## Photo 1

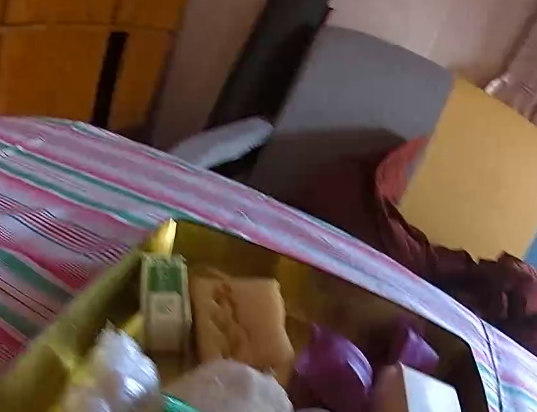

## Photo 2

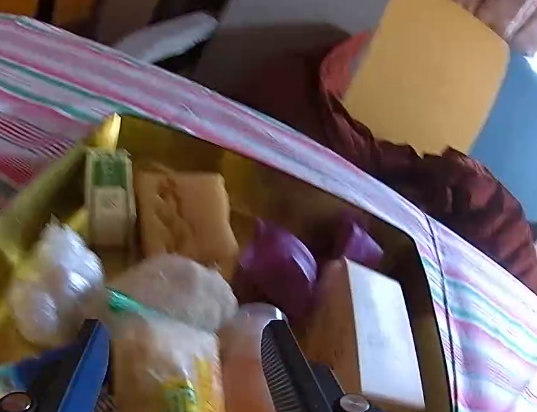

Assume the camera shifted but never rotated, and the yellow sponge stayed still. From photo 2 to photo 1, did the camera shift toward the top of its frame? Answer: yes
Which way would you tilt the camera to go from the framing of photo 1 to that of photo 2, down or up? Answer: down
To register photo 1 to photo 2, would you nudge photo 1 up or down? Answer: up
